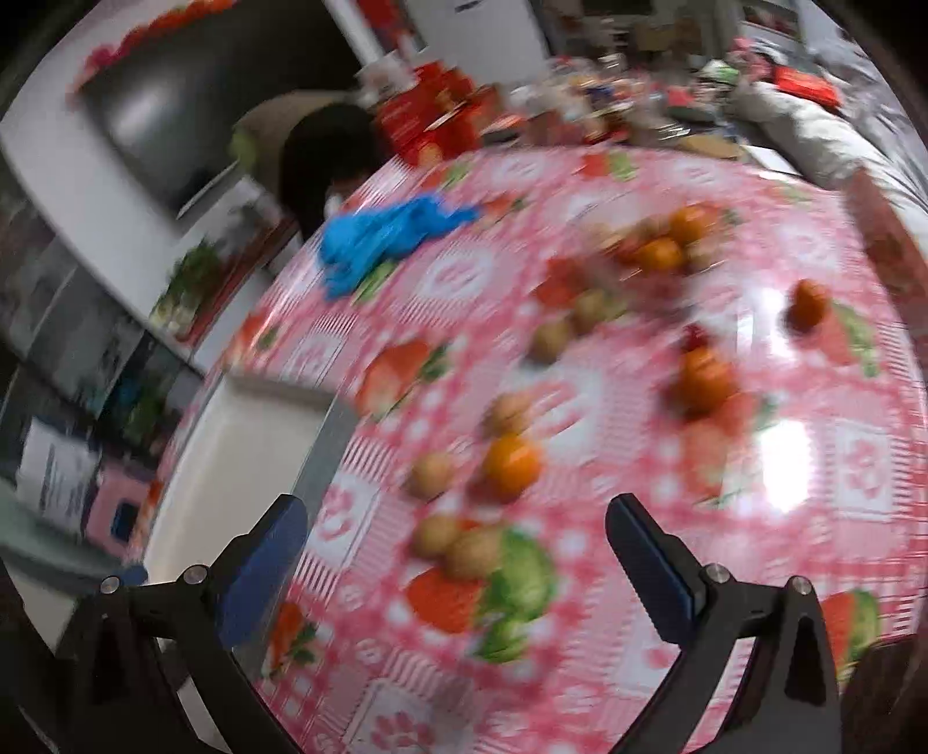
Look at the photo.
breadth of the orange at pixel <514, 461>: 0.035 meters
